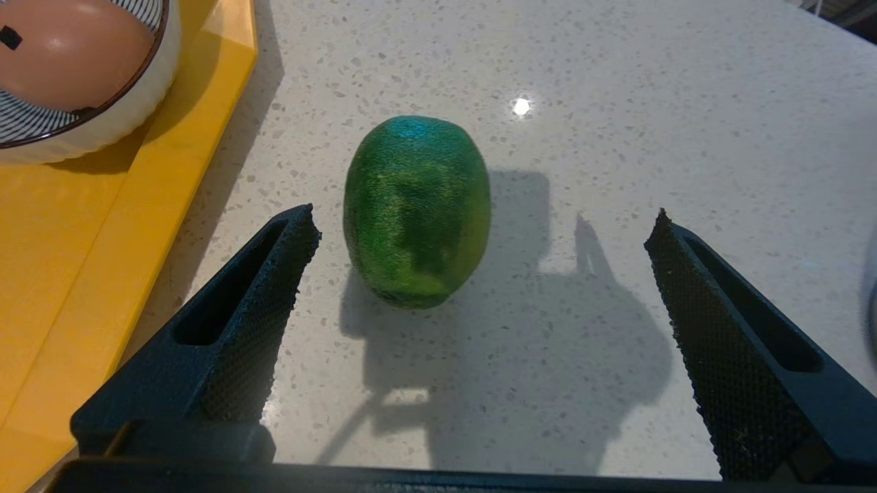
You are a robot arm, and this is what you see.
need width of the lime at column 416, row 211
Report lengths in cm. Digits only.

6.0

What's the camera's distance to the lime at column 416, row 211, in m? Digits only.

0.169

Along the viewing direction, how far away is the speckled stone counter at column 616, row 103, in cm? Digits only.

26.3

